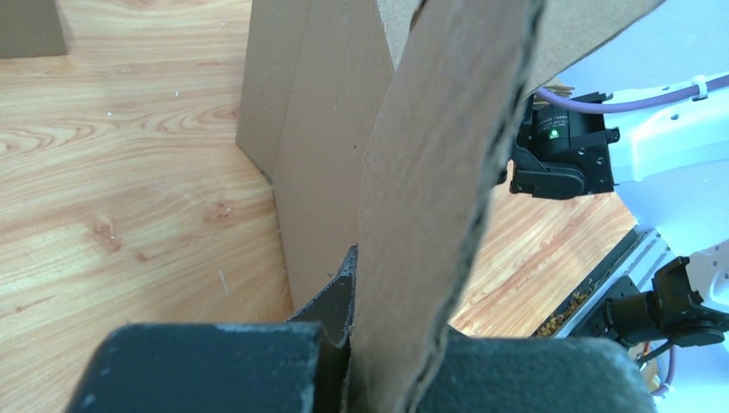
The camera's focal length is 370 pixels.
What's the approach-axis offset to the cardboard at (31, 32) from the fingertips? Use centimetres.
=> The approach depth from the fingertips to the cardboard at (31, 32) is about 22.2 cm.
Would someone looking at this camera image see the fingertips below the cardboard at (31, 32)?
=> Yes.
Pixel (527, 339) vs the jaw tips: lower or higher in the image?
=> In the image, pixel (527, 339) appears lower than the jaw tips.
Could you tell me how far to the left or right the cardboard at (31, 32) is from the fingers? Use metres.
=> The off-center distance of the cardboard at (31, 32) from the gripper centerline is 0.279 m left.
